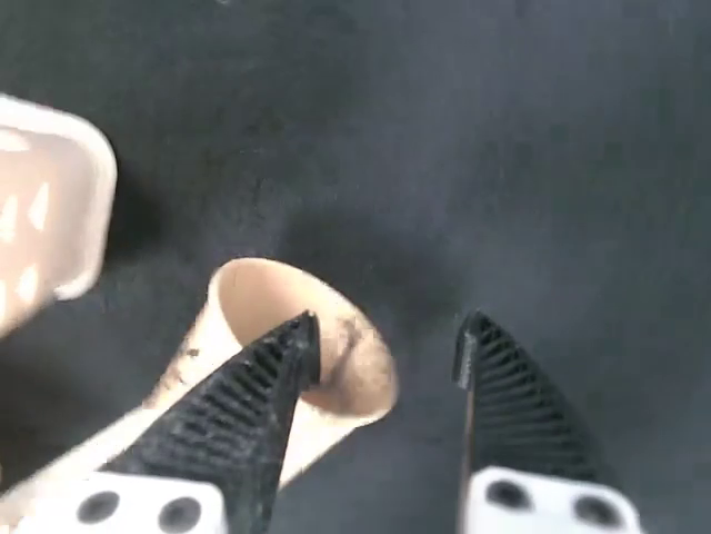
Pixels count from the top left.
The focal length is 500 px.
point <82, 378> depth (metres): 0.22
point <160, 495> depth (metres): 0.08
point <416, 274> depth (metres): 0.20
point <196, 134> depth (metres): 0.19
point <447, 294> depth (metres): 0.21
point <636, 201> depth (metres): 0.19
